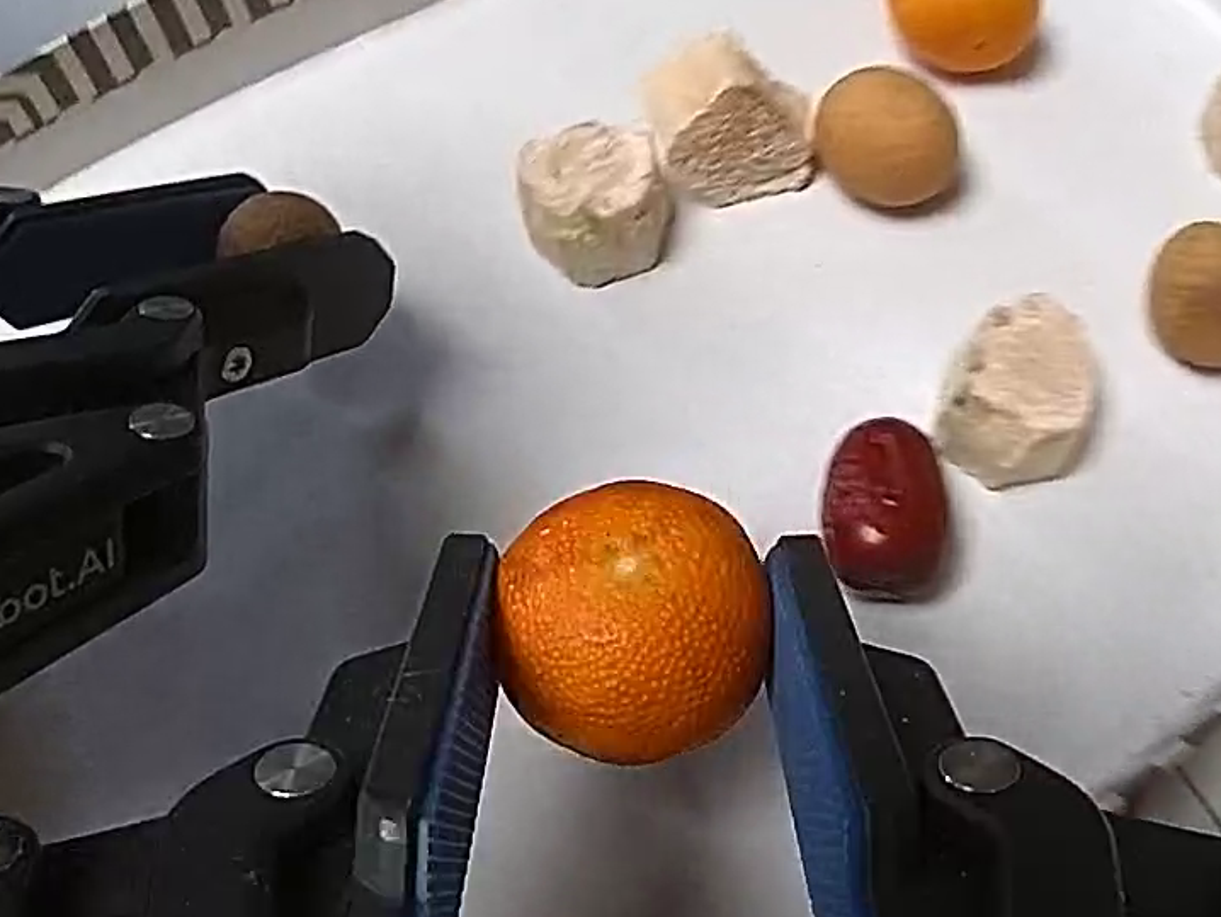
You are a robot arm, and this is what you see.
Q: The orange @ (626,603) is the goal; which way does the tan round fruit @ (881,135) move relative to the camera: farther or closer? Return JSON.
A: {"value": "closer"}
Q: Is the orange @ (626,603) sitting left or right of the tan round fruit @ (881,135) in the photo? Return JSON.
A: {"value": "left"}
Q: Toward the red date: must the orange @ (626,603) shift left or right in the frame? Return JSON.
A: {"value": "right"}
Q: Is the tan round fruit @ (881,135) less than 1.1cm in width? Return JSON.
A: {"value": false}
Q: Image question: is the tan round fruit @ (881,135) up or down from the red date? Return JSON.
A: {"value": "up"}
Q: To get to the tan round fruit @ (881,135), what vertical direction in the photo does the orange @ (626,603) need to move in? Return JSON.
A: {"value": "up"}
